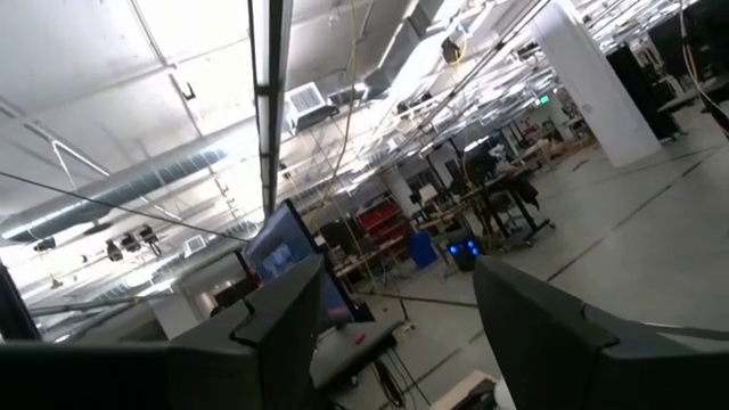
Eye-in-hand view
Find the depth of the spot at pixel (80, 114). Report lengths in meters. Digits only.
2.77

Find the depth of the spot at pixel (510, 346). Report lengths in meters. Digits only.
0.08

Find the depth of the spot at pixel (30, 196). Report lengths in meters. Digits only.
3.19

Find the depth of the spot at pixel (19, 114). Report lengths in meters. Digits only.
2.50

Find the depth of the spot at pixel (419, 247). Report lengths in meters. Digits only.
5.48

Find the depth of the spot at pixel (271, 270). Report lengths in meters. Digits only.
1.50

